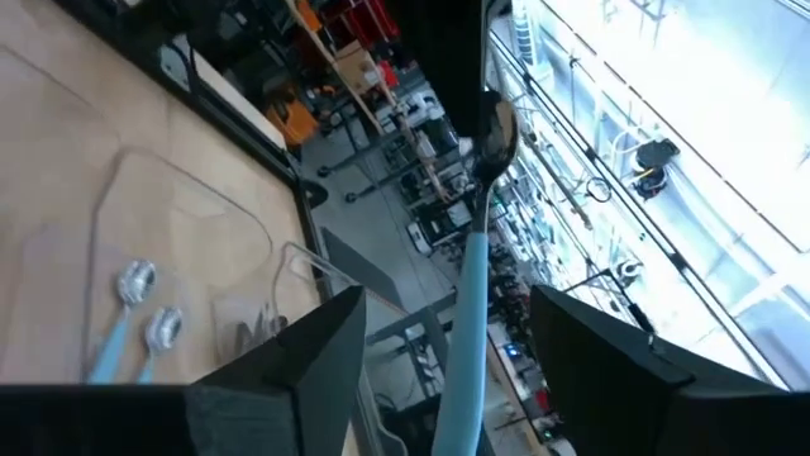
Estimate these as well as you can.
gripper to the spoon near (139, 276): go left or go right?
Left.

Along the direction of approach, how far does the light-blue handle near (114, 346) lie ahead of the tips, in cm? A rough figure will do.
Approx. 17 centimetres.

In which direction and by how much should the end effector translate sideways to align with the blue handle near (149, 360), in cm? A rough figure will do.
23 centimetres left.

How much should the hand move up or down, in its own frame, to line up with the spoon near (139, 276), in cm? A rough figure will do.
11 centimetres down.

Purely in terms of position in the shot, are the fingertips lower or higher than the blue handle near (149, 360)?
Higher.

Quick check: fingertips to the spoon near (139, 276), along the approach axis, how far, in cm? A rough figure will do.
Approx. 23 centimetres.

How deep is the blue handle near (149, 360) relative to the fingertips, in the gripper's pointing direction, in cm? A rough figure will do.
Approx. 18 centimetres.

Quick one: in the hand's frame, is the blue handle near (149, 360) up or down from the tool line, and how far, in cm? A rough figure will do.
16 centimetres down.

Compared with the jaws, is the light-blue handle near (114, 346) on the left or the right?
Left.

